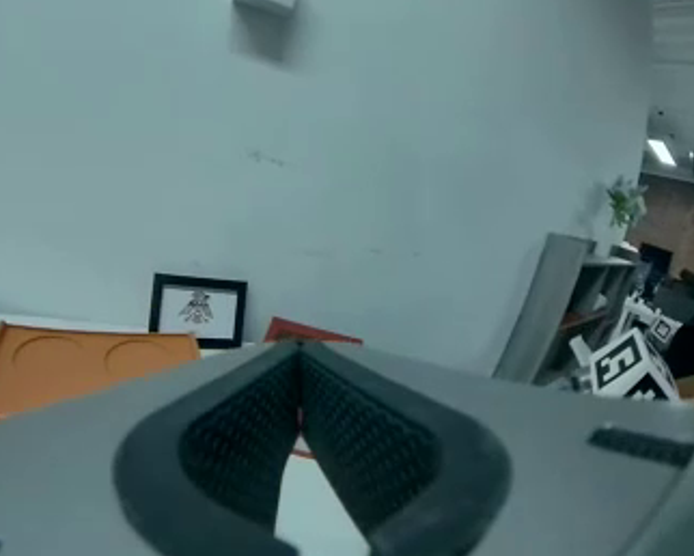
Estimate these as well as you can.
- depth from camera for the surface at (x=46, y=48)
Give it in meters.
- 0.242 meters
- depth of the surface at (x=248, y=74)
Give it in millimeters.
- 399 millimeters
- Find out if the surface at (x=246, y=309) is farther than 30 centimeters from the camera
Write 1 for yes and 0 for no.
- 1
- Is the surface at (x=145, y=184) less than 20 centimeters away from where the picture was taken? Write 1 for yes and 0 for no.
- 0
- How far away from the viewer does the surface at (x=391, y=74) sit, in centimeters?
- 51.2 centimeters
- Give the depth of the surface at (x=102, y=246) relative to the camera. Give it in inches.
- 15.9 inches
